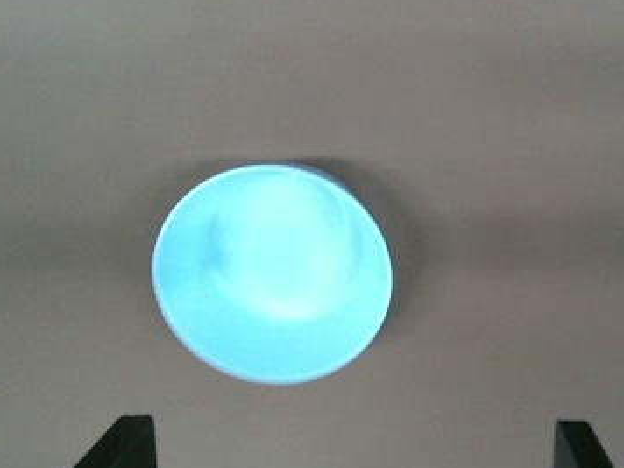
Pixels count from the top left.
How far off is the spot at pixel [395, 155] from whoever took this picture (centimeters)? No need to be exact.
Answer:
Its depth is about 36 centimeters.
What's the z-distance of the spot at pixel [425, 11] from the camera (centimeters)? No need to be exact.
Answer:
That's 33 centimeters.
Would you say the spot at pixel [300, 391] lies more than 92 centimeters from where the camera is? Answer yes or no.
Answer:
no
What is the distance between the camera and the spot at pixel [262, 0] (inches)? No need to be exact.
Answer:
Roughly 13 inches.
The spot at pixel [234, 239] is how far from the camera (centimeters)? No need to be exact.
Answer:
I'd estimate 39 centimeters.
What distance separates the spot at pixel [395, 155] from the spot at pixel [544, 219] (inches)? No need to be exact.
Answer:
I get 4 inches.
